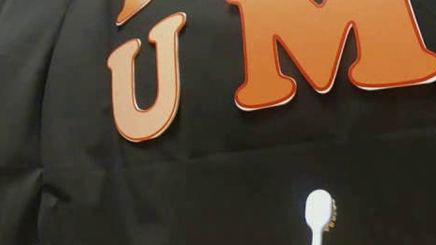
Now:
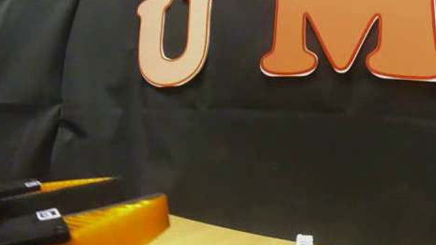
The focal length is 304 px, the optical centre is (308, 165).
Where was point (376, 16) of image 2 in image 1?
[349, 24]
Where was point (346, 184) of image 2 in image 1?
[355, 218]
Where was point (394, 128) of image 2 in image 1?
[396, 144]
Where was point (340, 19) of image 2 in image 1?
[312, 35]
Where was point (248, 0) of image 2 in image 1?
[214, 33]
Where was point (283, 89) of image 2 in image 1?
[265, 123]
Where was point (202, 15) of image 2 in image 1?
[170, 57]
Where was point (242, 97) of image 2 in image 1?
[223, 139]
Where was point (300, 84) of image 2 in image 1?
[282, 114]
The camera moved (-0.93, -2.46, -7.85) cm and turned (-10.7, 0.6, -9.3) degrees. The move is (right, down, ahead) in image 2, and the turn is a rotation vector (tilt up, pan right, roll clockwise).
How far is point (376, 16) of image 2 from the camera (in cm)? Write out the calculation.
Same point in image 1: (349, 24)
Lens distortion: too large to triangulate
Depth by eye ≈ 47.9 cm
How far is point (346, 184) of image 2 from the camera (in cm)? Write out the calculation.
Same point in image 1: (355, 218)
Lens distortion: too large to triangulate
Depth by eye ≈ 59.5 cm
